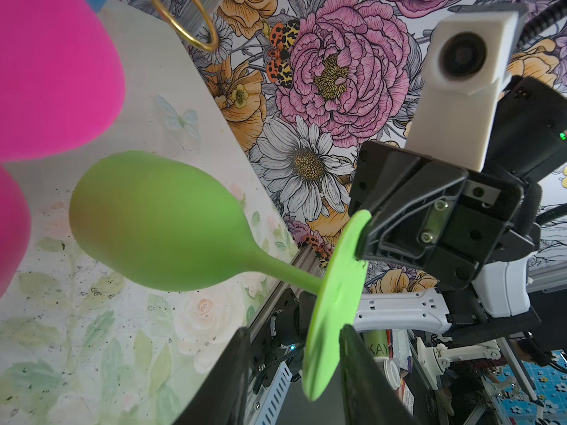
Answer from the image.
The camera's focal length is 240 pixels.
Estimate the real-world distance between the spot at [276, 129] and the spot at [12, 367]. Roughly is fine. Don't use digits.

sixty-five centimetres

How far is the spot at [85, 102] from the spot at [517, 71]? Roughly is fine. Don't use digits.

seventy-two centimetres

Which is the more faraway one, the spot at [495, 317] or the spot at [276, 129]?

the spot at [276, 129]

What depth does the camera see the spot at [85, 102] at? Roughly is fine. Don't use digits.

seven centimetres

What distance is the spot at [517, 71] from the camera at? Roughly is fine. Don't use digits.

forty-seven centimetres

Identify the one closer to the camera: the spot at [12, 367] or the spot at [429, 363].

the spot at [12, 367]

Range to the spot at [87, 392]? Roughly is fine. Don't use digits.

twenty-seven centimetres

